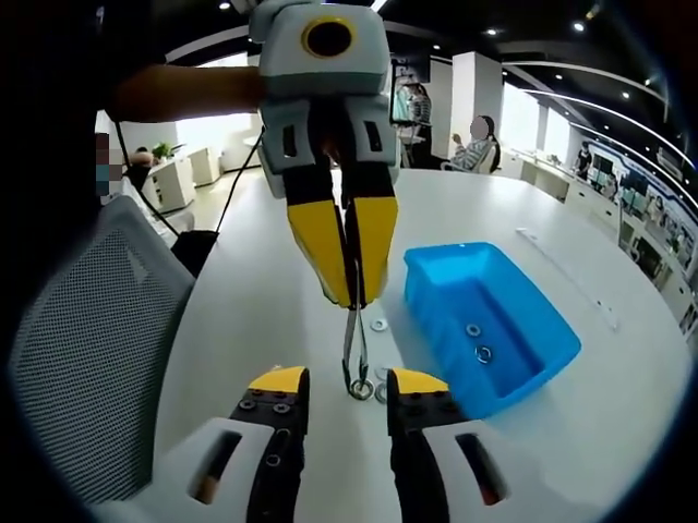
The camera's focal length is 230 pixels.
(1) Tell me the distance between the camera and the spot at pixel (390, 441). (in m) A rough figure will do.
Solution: approximately 0.12 meters
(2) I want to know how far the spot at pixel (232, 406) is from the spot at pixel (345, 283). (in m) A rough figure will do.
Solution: approximately 0.14 meters
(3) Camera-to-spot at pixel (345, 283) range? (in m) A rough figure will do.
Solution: approximately 0.09 meters
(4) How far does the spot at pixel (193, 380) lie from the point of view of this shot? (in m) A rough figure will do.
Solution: approximately 0.15 meters
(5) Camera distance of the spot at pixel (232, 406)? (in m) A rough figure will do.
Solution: approximately 0.14 meters
